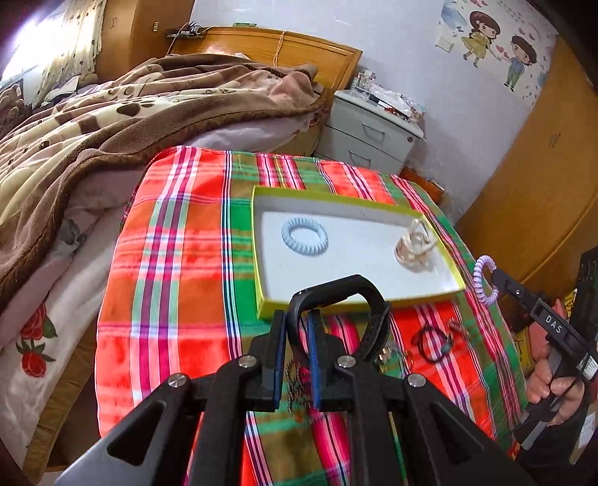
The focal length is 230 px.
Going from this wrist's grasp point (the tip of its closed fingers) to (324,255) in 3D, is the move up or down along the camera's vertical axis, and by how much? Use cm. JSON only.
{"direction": "up", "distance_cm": 3.7}

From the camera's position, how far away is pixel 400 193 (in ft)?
1.391

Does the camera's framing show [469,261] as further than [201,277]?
Yes

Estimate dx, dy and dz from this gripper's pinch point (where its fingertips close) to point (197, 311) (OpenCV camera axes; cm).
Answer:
(-8.4, 1.1, 4.9)

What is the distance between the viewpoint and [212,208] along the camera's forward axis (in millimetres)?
259

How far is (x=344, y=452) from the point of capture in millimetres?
135

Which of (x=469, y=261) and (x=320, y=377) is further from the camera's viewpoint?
(x=469, y=261)

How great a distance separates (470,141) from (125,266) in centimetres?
161.0

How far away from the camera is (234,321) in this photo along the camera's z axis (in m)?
0.184

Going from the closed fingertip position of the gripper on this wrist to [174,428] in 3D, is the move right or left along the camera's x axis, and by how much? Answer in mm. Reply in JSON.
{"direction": "left", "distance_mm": 32}

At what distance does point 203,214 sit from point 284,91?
2.458 ft

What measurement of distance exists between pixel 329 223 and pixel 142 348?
0.255m

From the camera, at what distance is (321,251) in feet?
0.854

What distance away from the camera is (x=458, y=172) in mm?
1101

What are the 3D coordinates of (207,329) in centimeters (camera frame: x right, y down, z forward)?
(-7.2, 5.9, 17.2)

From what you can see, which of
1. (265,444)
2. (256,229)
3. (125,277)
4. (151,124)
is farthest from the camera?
(151,124)

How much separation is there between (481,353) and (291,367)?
0.289 m

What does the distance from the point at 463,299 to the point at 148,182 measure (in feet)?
1.633

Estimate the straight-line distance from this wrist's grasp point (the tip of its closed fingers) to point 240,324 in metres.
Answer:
0.074

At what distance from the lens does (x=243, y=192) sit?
29.5cm

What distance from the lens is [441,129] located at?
1.002 m

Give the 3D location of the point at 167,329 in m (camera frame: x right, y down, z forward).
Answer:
(-0.105, 0.059, 0.160)

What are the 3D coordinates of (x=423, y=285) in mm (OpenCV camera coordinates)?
(174, 39, 277)

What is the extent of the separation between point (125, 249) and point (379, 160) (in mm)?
968

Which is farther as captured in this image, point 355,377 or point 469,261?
point 469,261

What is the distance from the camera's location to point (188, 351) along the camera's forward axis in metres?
0.156

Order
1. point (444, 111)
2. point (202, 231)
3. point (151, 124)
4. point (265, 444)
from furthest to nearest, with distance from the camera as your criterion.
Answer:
point (444, 111), point (151, 124), point (202, 231), point (265, 444)
